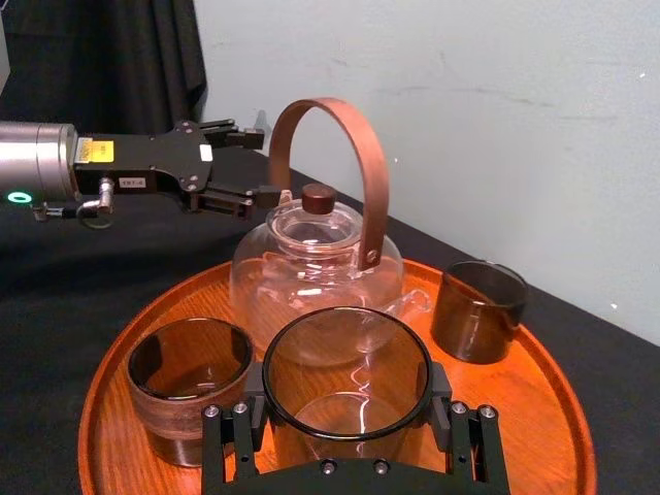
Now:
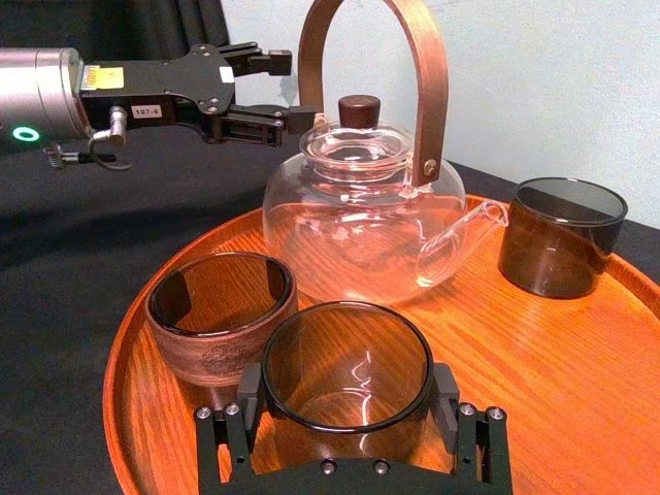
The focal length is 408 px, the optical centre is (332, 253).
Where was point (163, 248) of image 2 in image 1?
[133, 295]
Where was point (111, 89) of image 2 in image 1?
[103, 162]
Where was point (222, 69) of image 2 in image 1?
[202, 147]
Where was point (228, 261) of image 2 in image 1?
[199, 325]
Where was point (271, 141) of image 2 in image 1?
[241, 215]
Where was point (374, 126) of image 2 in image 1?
[331, 211]
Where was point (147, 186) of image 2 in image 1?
[119, 227]
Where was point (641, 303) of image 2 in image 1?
[539, 370]
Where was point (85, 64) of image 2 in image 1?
[78, 136]
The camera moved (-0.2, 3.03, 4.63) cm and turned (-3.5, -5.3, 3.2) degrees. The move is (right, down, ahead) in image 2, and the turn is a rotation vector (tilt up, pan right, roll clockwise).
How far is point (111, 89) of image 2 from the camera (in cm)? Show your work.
Match in image 1: (103, 162)
Lens distortion: small
Without the rotation = (103, 162) rotated by (3.5, 5.3, -3.2) degrees = (142, 152)
Shift in y = 152 - 89 = 63 px
Pixels from centre = 152 - 253 = -101 px
Depth = (focal length * move down - pixels from centre * move ahead) / shift = (408 * 3.03 - (-101) * 4.63) / 63 = (1236.24 - (-467.63)) / 63 = 1703.87 / 63 = 27.0 cm
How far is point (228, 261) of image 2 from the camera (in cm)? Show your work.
Match in image 1: (199, 325)
Lens distortion: small
Without the rotation = (199, 325) rotated by (3.5, 5.3, -3.2) degrees = (244, 304)
Shift in y = 304 - 261 = 43 px
Pixels from centre = 304 - 253 = 51 px
Depth = (focal length * move down - pixels from centre * move ahead) / shift = (408 * 3.03 - 51 * 4.63) / 43 = (1236.24 - 236.13) / 43 = 1000.11 / 43 = 23.3 cm
